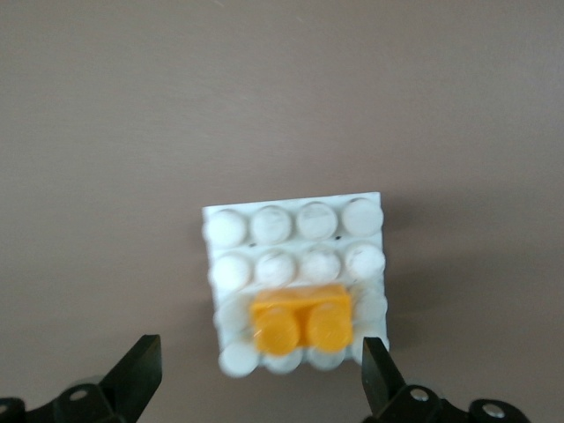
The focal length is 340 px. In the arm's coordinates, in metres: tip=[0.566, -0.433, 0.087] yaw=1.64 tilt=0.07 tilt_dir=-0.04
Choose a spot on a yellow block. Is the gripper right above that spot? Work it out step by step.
Yellow block: at (300, 316)
Going straight down, the gripper lands at: (268, 304)
Offset right in the picture ≈ 0.021 m
Offset up in the picture ≈ -0.007 m
Picture right, in the arm's axes = (cos(yaw), sin(yaw)) = (cos(1.64), sin(1.64)) = (-0.069, 0.998)
Picture up, in the arm's axes = (-sin(yaw), cos(yaw)) = (-0.998, -0.069)
Move = offset right * picture right + offset up * picture up = 0.021 * (-0.069, 0.998) + (-0.007) * (-0.998, -0.069) = (0.006, 0.021) m
New position = tip + move = (0.566, -0.433) + (0.006, 0.021) = (0.572, -0.412) m
Distance to move = sqrt(0.006^2 + 0.021^2) = 0.022 m
Lined up (within 0.02 m)? 0.022 >= 0.02, so no
